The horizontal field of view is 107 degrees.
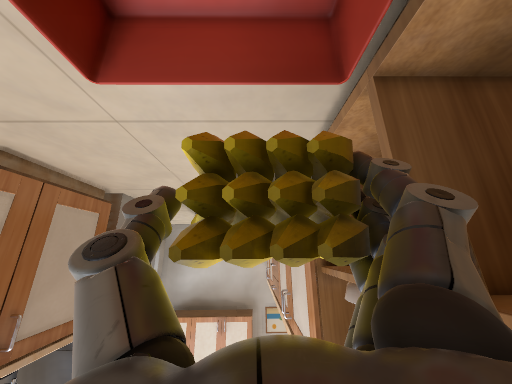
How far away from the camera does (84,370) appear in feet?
0.171

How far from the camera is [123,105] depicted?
572 millimetres

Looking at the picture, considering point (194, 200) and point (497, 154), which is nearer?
point (194, 200)

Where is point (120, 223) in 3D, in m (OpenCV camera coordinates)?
(-1.011, 0.235, 1.414)

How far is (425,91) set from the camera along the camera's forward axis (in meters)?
0.346

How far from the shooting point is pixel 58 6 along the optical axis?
0.830 feet

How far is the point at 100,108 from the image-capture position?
58.3 cm

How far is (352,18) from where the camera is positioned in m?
0.282

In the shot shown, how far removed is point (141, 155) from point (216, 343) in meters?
2.647

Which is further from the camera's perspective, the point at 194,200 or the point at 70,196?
the point at 70,196

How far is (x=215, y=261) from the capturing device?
0.105 metres

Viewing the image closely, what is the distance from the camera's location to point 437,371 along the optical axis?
0.029m

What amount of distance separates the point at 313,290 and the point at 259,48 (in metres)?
0.715

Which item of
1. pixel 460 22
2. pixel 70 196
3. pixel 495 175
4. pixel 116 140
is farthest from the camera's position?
pixel 70 196

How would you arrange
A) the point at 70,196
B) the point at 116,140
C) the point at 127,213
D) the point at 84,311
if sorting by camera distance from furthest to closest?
the point at 70,196
the point at 116,140
the point at 127,213
the point at 84,311

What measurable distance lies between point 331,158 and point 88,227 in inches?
60.13

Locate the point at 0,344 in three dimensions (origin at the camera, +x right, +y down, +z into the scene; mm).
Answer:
(-1021, 609, 757)

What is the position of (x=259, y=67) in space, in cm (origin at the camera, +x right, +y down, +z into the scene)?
(0.6, -20.8, 31.7)

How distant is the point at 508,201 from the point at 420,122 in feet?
0.563

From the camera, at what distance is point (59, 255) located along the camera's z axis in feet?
3.257

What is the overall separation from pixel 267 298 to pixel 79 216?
2.615 meters

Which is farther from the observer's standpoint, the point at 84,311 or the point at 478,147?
the point at 478,147

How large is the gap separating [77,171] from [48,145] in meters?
0.299
